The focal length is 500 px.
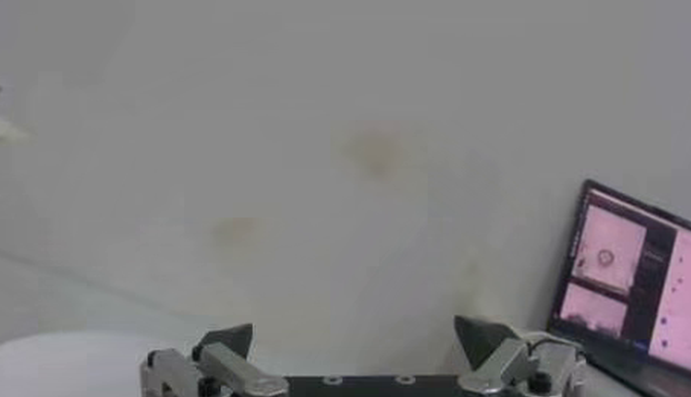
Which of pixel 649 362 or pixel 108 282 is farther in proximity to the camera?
pixel 649 362

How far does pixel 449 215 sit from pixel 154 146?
17.60 inches

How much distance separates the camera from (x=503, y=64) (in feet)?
2.56

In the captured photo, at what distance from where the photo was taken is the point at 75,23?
2.268 feet

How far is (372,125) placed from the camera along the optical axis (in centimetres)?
75.0

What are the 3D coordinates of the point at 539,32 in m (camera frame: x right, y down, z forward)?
(0.299, -0.255, 0.786)

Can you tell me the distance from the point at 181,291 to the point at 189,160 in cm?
18.9

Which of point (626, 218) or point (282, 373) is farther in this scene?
point (626, 218)

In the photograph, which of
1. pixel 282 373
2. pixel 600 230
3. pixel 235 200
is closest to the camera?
pixel 282 373

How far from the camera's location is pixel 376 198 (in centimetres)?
75.7

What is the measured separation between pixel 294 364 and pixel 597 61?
2.168 feet

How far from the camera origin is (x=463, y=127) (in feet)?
2.54

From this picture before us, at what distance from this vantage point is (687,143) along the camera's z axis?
33.07 inches

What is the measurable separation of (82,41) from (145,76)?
10.0 centimetres

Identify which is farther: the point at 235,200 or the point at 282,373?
the point at 235,200

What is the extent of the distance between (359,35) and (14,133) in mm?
473

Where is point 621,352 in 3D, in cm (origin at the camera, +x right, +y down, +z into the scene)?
(42.1, 23.5, 76.2)

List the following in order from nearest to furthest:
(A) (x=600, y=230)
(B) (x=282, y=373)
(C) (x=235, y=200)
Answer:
(B) (x=282, y=373) < (C) (x=235, y=200) < (A) (x=600, y=230)

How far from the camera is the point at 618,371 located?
611mm

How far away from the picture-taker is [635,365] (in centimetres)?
68.7

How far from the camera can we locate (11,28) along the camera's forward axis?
0.68m

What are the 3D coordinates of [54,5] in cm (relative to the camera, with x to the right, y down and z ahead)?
(-40.4, -26.7, 68.8)

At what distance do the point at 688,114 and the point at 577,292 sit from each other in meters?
0.36
